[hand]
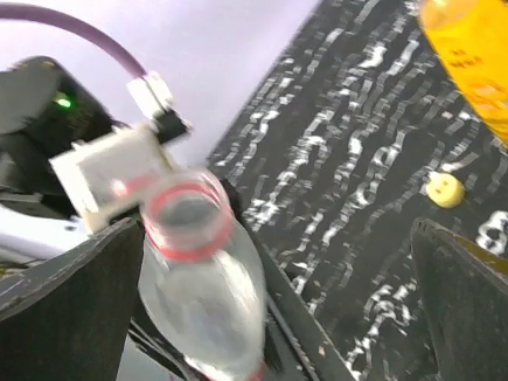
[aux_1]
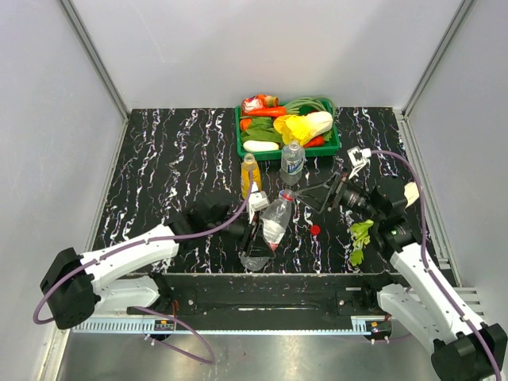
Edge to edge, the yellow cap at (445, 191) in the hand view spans 3.8 centimeters.
